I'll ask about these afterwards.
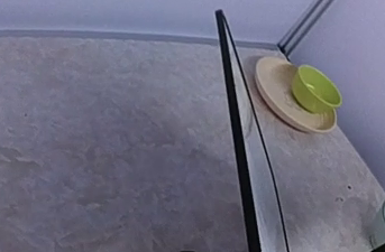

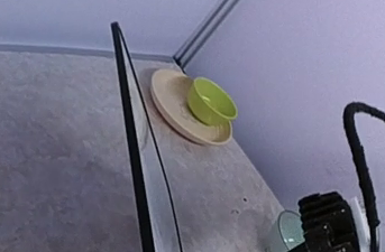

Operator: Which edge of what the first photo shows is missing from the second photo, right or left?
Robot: Left.
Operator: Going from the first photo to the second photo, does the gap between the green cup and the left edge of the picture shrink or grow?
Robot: Shrink.
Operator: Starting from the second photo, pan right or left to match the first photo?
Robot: Left.
